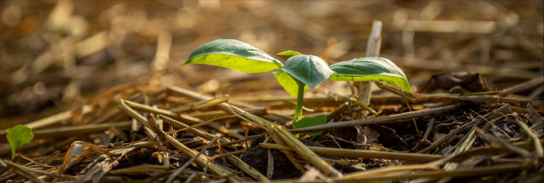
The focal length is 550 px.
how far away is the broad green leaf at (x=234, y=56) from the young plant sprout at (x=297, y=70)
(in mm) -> 39 millimeters.
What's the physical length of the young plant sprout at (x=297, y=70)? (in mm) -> 113 millimeters.
